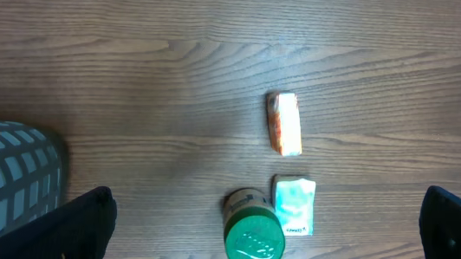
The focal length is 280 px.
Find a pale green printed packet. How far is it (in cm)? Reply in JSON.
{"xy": [292, 188], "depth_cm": 35.9}
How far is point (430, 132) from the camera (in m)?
0.410
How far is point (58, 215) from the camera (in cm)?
7.1
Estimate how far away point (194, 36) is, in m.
0.363
